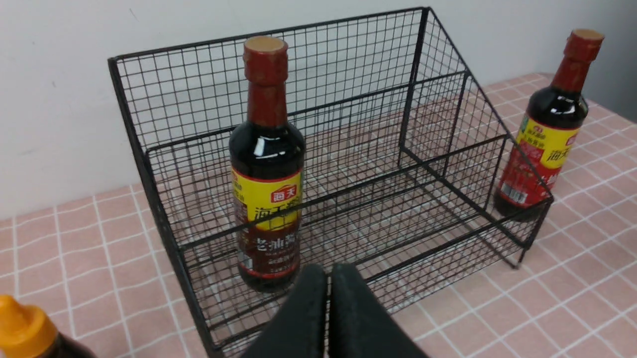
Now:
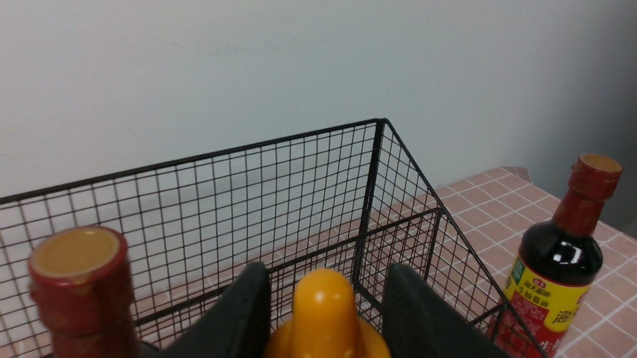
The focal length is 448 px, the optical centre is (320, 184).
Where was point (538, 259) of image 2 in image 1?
[540, 113]
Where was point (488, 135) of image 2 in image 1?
[525, 37]
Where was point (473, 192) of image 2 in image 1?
[506, 90]
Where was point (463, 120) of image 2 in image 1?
[501, 20]
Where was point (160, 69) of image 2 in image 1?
out of view
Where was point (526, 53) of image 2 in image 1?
out of view
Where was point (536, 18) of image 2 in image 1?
out of view
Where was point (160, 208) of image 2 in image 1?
hidden
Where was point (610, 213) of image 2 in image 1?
out of view
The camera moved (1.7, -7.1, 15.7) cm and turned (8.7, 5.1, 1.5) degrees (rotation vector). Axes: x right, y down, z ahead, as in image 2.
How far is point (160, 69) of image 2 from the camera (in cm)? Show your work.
Same point in image 1: out of view, so can't triangulate
Depth by eye ≈ 40.6 cm
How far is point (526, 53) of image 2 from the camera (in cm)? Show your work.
Same point in image 1: out of view, so can't triangulate
Depth by eye ≈ 72.9 cm
